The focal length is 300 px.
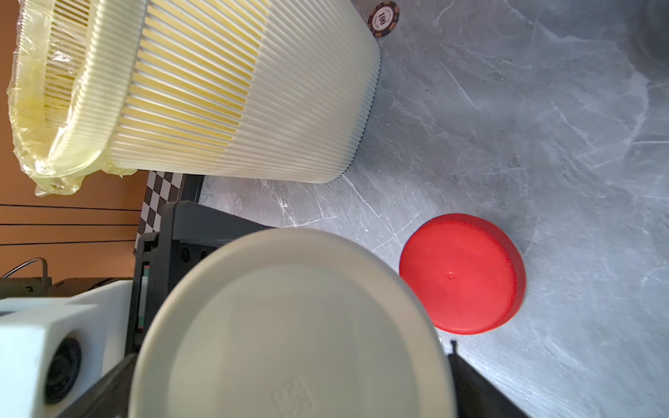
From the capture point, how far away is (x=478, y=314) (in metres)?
0.191

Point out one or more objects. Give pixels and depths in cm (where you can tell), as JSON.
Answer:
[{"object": "red-lidded jar", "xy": [463, 272], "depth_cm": 19.5}, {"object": "beige lid", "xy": [290, 332]}, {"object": "poker chip", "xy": [383, 18], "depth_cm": 37.9}]

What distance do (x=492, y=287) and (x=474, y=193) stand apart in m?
0.154

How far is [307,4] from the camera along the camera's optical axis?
0.237 m

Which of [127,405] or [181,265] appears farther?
[181,265]

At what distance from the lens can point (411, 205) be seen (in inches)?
13.92

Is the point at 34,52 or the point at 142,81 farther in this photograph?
the point at 34,52

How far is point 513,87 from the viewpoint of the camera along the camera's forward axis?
309 mm

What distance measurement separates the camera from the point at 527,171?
301 mm

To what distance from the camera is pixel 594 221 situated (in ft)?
0.910

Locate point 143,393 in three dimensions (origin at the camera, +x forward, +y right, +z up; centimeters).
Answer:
(7.1, -4.9, -4.4)

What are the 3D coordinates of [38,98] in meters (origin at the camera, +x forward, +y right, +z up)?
(0.247, -0.286, 0.099)

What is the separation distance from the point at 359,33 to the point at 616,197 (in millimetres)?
260

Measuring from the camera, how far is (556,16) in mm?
294

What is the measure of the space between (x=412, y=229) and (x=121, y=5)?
0.313 meters

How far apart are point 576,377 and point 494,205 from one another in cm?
14.3

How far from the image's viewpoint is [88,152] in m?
0.147

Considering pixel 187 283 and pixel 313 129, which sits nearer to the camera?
pixel 187 283
